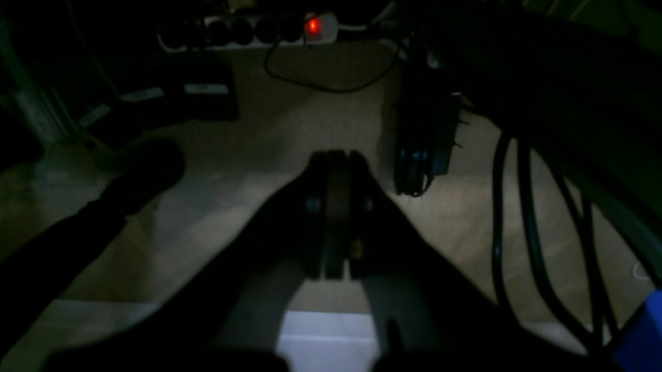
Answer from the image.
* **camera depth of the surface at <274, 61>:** 62 centimeters
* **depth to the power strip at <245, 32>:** 51 centimeters
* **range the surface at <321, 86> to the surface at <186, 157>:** 39 centimeters
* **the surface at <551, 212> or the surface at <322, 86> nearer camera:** The surface at <322, 86>
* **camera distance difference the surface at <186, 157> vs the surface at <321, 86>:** 12 centimeters
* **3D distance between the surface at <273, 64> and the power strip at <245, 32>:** 12 centimeters
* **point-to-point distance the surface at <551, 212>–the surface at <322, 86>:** 64 centimeters
